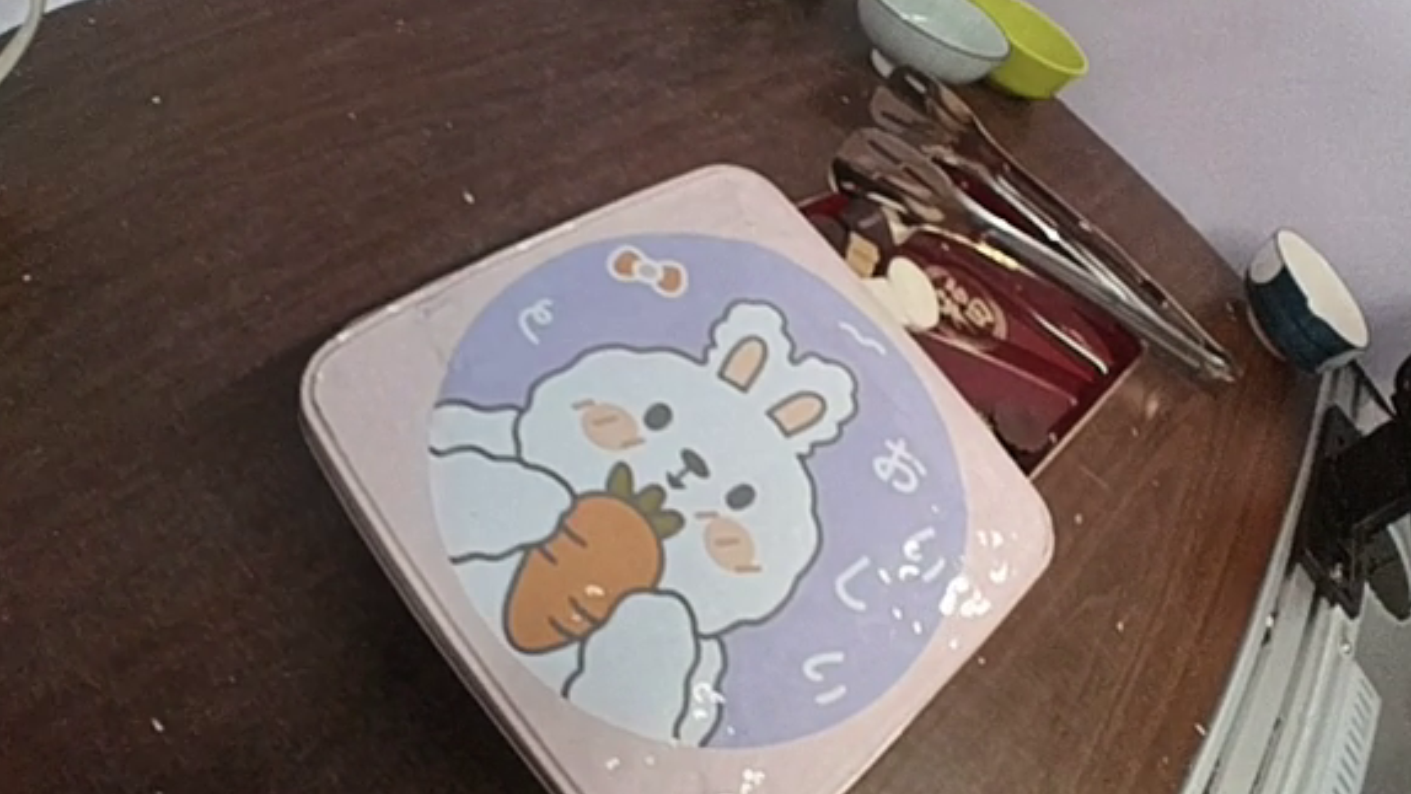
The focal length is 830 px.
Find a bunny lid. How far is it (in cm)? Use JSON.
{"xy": [696, 519], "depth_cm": 22.3}
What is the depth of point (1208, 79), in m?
0.535
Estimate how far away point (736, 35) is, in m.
0.483
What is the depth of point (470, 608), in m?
0.198
